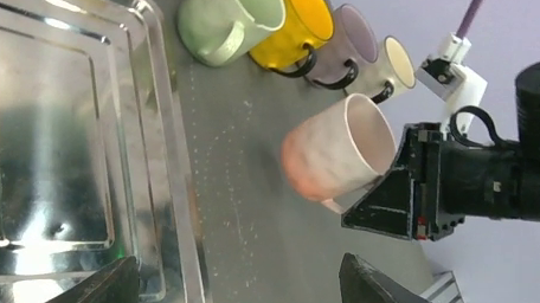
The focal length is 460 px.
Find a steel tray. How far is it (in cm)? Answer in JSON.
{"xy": [19, 160], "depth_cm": 33.5}
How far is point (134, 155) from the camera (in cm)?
40.7
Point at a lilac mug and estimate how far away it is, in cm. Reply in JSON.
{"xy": [351, 50], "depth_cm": 59.9}
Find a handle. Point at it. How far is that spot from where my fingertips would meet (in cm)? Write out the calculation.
Where the fingertips would meet: at (237, 267), depth ≈ 14.9 cm
Handle: at (226, 50), depth ≈ 43.1 cm
Ahead = object depth - fingertip depth = 43.1 - 14.9 = 28.2 cm
Right of the fingertips ≈ -0.8 cm
Down from the fingertips ≈ -16.6 cm
Distance = √(ahead² + right² + down²) = √(28.2² + (-0.8)² + (-16.6)²) = 32.7 cm
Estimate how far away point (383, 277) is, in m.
0.121
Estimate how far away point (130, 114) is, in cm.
41.9
